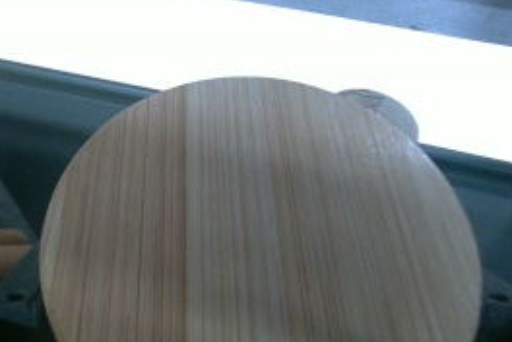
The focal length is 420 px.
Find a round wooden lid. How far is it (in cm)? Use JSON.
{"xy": [262, 271], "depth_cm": 5.7}
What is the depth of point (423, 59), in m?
0.24
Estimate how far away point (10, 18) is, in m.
0.25
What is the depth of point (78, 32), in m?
0.25
